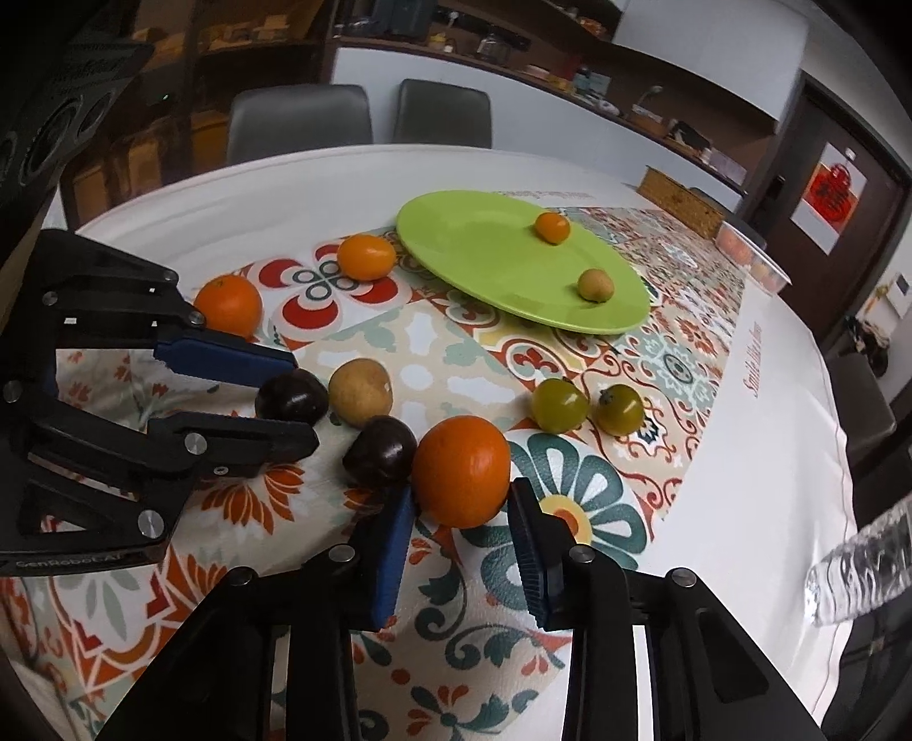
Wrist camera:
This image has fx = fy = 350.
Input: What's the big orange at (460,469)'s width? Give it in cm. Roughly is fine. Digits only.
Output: 3
